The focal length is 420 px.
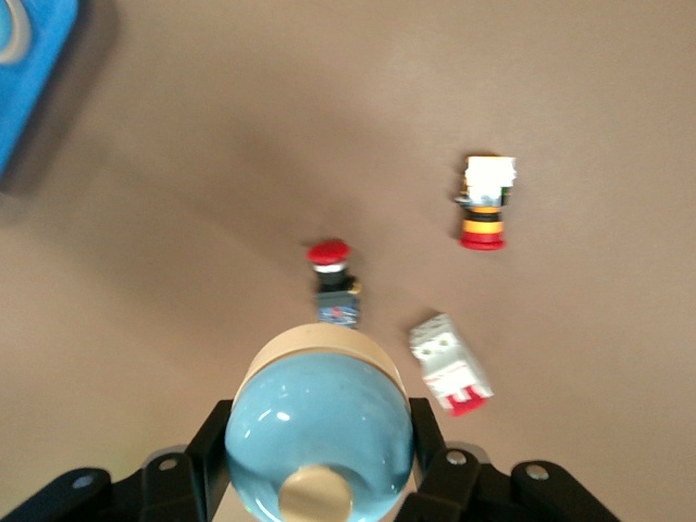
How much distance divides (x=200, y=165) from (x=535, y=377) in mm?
379

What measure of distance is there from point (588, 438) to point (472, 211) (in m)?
0.280

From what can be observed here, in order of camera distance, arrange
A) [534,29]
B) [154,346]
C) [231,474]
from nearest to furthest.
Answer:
[231,474], [534,29], [154,346]

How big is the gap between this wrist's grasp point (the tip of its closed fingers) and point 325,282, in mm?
217

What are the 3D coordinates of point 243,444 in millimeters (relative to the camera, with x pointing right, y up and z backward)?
(-31, -52, -120)

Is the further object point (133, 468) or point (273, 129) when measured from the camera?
point (133, 468)

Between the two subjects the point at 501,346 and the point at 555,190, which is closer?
the point at 555,190

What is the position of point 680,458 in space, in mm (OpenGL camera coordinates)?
(337, -200, -427)

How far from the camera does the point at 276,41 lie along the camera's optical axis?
1.113 ft

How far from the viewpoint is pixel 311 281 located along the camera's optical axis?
405mm

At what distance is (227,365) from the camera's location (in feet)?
1.461

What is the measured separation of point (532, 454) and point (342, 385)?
41.4 cm

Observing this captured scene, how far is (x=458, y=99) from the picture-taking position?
1.119ft

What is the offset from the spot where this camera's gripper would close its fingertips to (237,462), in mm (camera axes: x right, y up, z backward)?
(-22, 2, 43)

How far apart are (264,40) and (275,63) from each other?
19 mm

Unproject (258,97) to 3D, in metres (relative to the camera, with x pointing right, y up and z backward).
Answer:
(-0.078, 0.140, -0.355)

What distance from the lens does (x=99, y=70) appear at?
1.179 ft

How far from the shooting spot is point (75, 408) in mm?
486

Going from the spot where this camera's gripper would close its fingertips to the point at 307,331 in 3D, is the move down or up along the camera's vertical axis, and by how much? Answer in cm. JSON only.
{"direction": "up", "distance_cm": 3.6}

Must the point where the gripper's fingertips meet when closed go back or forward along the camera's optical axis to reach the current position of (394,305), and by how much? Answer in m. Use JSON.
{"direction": "forward", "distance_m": 0.241}

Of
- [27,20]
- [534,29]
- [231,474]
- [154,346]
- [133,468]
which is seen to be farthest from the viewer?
[133,468]

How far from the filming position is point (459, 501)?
0.295ft

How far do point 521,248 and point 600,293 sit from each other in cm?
8.6

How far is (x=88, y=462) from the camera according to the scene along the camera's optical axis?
0.512 m

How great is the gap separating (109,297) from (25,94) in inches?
7.76

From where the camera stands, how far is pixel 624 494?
17.64 inches
